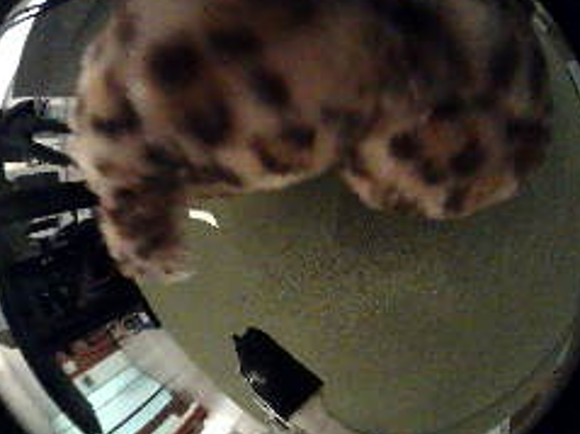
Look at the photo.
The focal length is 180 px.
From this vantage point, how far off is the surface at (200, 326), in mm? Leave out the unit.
172
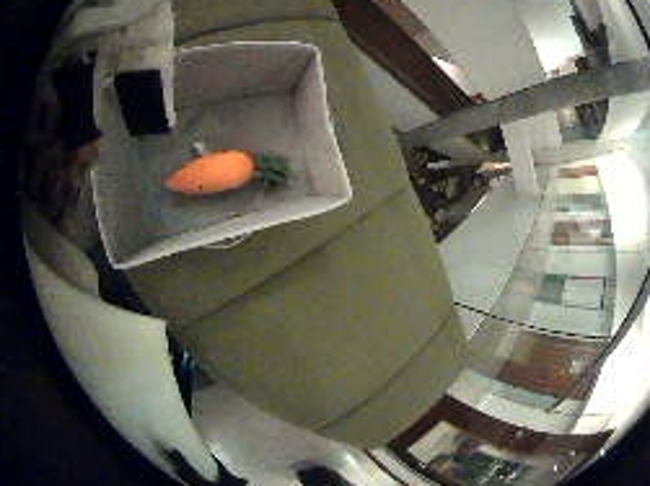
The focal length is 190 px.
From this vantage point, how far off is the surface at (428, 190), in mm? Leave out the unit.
5047
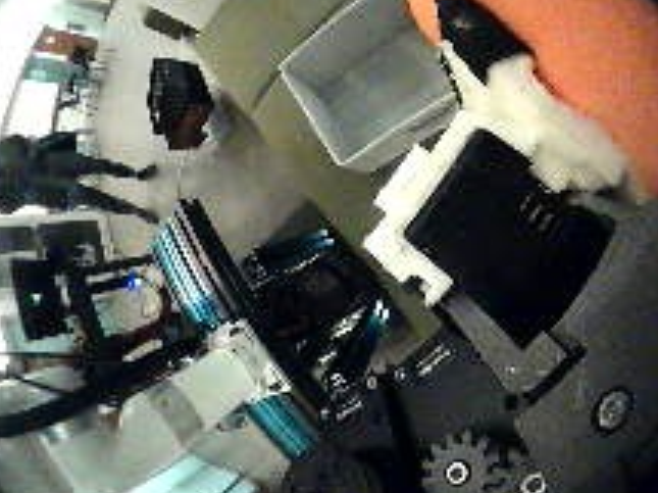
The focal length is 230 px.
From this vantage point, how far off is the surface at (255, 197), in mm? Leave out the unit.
1251
